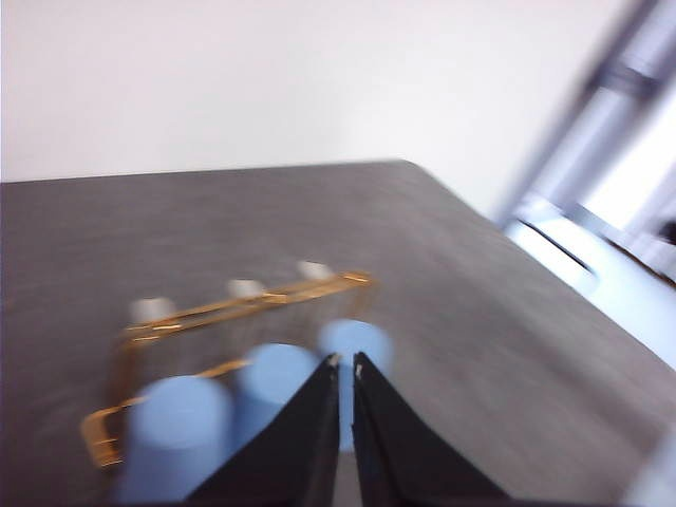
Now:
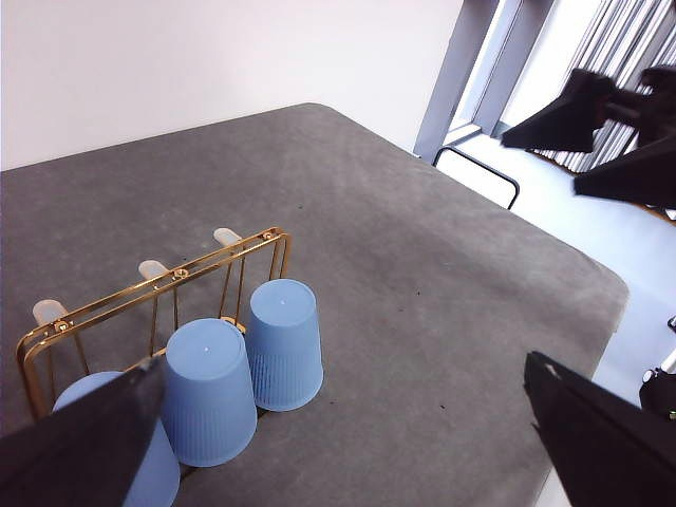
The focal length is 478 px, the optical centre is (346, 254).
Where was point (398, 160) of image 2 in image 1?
[481, 228]
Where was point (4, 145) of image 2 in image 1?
[134, 155]
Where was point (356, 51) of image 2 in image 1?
[454, 118]
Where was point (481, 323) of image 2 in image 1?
[542, 408]
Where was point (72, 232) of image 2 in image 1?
[175, 242]
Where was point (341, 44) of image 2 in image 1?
[441, 110]
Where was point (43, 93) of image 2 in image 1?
[177, 116]
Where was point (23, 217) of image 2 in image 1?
[137, 220]
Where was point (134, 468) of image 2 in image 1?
on the gripper
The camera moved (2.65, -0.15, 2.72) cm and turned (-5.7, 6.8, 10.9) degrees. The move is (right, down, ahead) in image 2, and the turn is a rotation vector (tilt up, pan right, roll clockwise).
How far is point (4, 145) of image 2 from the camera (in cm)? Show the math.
In image 1: (134, 155)
Lens distortion: small
Without the rotation = (134, 155) rotated by (5.7, -6.8, -10.9) degrees = (35, 148)
Shift in x = 35 - 4 = 31 px
Pixels from centre = 35 - 346 = -311 px
Depth = (focal length · move right - pixels from centre · move ahead) / shift = (478 · 2.65 - (-311) · 2.72) / 31 = (1266.7 - (-845.92)) / 31 = 2112.62 / 31 = 68.1 cm
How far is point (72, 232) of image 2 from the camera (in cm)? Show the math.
In image 1: (175, 242)
Lens distortion: small
Without the rotation = (175, 242) rotated by (5.7, -6.8, -10.9) degrees = (103, 233)
Shift in x = 103 - 72 = 31 px
Pixels from centre = 103 - 346 = -243 px
Depth = (focal length · move right - pixels from centre · move ahead) / shift = (478 · 2.65 - (-243) · 2.72) / 31 = (1266.7 - (-660.96)) / 31 = 1927.66 / 31 = 62.2 cm
